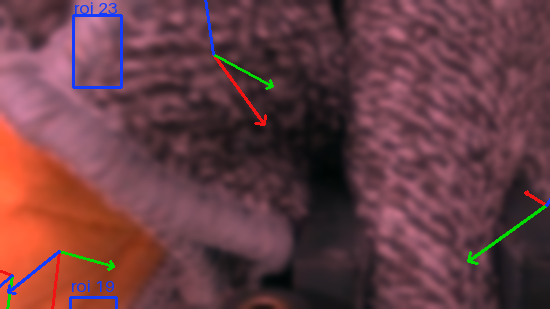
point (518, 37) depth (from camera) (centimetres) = 8
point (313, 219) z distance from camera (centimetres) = 8
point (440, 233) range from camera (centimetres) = 7
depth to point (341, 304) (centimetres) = 7
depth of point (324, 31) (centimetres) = 8
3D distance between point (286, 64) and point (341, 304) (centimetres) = 3
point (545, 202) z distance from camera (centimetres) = 8
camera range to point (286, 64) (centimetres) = 8
